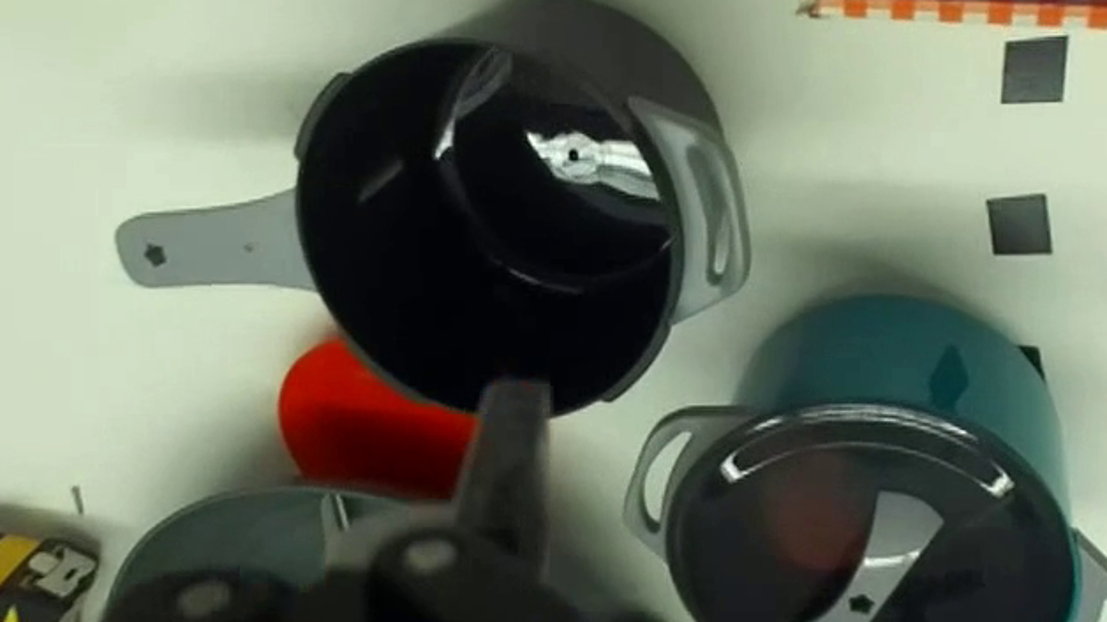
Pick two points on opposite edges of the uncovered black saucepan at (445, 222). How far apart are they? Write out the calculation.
Real size ≈ 11.2 cm
Edge pixels: (344, 75), (573, 407)
Size in pixels = sqrt((573 - 344)^2 + (407 - 75)^2) = 403 px
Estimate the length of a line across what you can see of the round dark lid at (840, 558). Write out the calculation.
Real size ≈ 11.3 cm
Edge pixels: (667, 558), (1074, 558)
Size in pixels = 1074 - 667 = 407 px
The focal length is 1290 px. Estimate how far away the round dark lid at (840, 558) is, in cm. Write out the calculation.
Depth = focal length * real size / size in pixels = 1290 * 11.3 / 407 = 35.8 cm
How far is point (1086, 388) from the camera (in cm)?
41.9
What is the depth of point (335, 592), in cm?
11.7
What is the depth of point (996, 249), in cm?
40.8
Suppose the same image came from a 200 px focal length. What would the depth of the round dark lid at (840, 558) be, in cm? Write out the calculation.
Depth = focal length * real size / size in pixels = 200 * 11.3 / 407 = 5.6 cm
